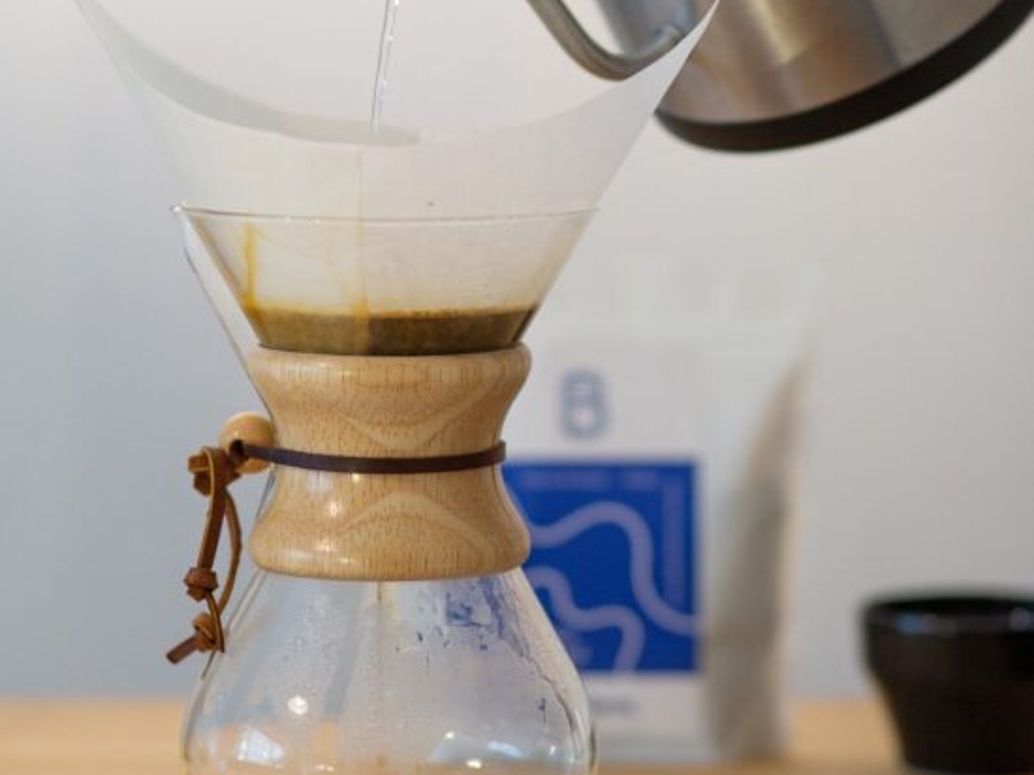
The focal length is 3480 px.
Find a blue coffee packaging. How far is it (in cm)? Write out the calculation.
Location: (668, 503)
Endpoints: (657, 268), (677, 760)
Span in the image = √((677 - 657)² + (760 - 268)²) = 492 px
Physical span ≈ 20.5 cm
Distance from the camera = focal length · physical span / span in the image = 3480 · 20.5 / 492 = 145.0 cm
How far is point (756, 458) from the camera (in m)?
1.45
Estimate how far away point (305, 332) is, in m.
1.10
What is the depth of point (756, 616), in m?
1.45
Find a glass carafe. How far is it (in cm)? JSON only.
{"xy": [386, 565], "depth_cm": 109.2}
